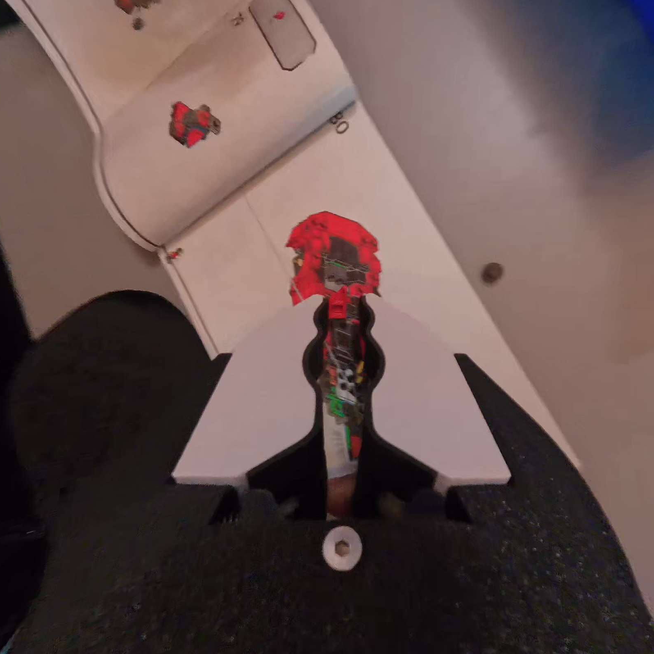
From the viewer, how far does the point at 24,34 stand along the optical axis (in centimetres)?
20.6

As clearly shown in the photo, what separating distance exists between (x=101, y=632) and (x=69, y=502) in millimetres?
178

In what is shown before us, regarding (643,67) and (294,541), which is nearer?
(294,541)

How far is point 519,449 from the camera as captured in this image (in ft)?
0.22

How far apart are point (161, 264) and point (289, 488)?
0.15 meters

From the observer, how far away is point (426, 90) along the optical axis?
0.454 feet

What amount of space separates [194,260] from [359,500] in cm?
14.3

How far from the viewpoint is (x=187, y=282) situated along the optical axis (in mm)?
177

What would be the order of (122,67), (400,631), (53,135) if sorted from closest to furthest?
(400,631) → (122,67) → (53,135)

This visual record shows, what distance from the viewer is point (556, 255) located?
0.413 feet

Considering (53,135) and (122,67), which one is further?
(53,135)

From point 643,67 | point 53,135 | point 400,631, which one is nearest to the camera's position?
point 400,631

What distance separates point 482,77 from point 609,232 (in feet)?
0.27

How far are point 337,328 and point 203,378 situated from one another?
0.249 feet

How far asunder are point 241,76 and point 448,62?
8.9 centimetres

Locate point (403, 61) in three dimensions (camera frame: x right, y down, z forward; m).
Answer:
(0.034, -0.116, 0.141)

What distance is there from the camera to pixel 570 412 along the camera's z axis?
12.7 cm

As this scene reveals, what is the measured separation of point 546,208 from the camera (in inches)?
4.97

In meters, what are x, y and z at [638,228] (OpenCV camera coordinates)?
(0.119, -0.037, 0.117)

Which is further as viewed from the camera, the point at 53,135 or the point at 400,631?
the point at 53,135

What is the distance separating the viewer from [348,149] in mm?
149

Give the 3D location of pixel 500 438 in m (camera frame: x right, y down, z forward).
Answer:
(0.037, 0.024, 0.068)

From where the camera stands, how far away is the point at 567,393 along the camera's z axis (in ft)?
0.42
